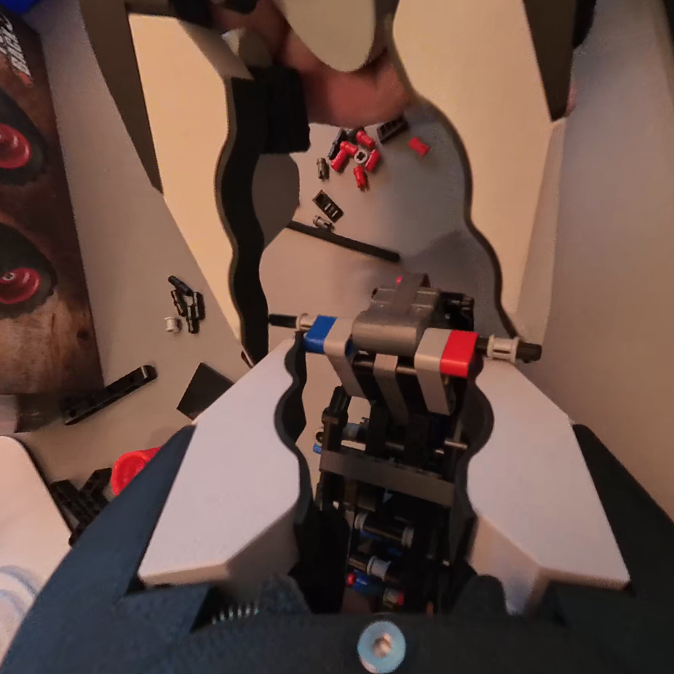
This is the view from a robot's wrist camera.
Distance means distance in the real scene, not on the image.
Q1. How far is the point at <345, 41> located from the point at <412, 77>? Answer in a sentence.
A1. That's roughly 33 mm.

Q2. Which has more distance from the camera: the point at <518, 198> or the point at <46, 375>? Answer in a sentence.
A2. It's the point at <46, 375>.

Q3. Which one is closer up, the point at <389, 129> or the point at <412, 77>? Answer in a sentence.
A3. The nearer one is the point at <412, 77>.

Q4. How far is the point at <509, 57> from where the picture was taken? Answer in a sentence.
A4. I'd estimate 80 mm.

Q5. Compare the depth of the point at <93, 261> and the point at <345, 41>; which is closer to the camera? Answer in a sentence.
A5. The closer one is the point at <345, 41>.

